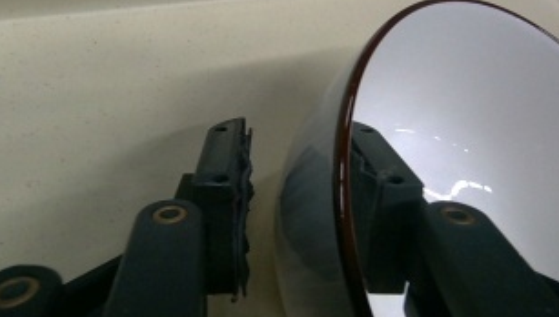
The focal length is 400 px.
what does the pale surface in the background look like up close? It's cream coloured with small faint specks.
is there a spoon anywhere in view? No, there's no spoon in view.
Is the surface at (x=73, y=6) further back in the scene than the surface at (x=345, y=44)? (Y/N) N.
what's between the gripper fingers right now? the side wall of a white bowl
Estimate the real-world distance between the bowl @ (x=485, y=148) and the surface at (x=124, y=37). Report lengths in millimeters. A rough figure will do. Reply in plain English. Close to 152 millimeters.
